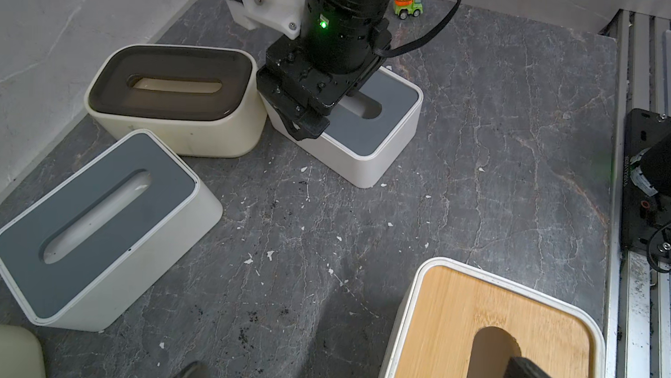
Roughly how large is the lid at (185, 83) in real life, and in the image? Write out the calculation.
True span ≈ 18.5 cm
Opposite edges: (96, 79), (247, 86)
Span in the image = √((247 − 96)² + (86 − 79)²) = 151 px
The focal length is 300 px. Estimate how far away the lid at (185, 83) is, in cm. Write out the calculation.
Distance from the camera = focal length × true span / span in the image = 300 × 18.5 / 151 = 36.8 cm
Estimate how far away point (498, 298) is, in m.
0.206
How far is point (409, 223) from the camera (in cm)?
35.8
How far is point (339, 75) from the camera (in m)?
0.247
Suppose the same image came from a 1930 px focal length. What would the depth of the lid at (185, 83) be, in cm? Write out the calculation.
Distance from the camera = focal length × true span / span in the image = 1930 × 18.5 / 151 = 236.5 cm
